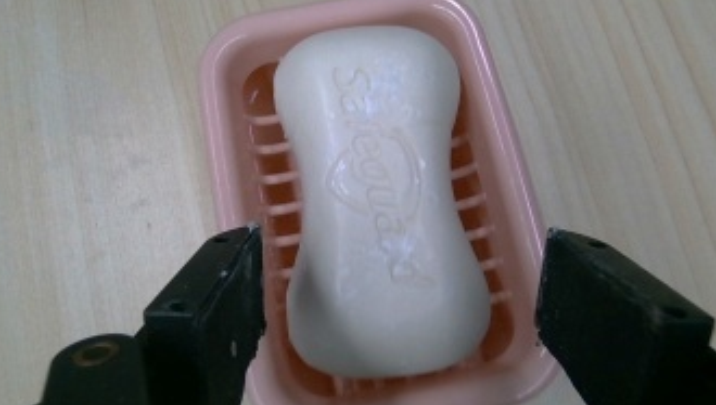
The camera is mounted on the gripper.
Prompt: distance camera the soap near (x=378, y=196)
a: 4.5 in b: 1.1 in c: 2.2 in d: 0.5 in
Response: a

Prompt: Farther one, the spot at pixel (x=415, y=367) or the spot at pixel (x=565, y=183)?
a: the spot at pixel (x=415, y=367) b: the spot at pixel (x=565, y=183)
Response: b

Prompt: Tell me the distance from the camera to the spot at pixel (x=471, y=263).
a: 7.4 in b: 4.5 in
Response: b

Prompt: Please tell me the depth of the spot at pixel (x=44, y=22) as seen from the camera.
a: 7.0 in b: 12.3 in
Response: a

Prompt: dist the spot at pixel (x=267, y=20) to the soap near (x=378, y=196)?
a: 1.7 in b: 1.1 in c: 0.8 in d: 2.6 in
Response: d

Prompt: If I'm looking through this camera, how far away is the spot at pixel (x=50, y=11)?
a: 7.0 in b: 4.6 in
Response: a

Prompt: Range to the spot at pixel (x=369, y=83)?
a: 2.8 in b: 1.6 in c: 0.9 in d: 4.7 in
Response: d

